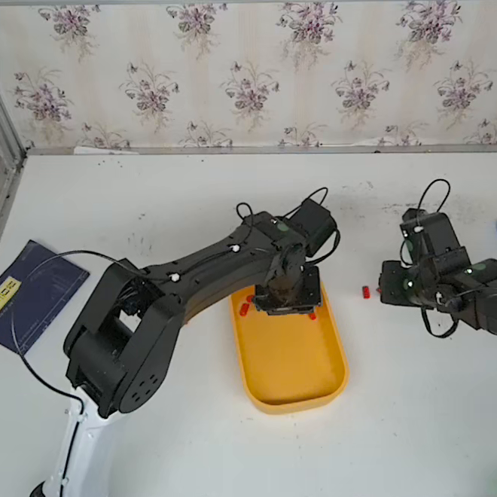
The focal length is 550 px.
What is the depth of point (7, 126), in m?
1.19
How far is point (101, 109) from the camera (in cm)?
119.1
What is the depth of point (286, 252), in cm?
68.1
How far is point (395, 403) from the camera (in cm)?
87.4
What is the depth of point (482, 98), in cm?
118.3
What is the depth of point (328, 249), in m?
0.80
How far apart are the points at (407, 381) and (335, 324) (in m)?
0.15
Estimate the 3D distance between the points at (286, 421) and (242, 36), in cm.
69.8
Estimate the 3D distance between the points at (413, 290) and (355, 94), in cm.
53.8
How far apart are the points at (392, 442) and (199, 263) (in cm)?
46.9
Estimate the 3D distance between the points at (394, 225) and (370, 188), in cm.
10.4
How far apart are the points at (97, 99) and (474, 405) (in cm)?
92.5
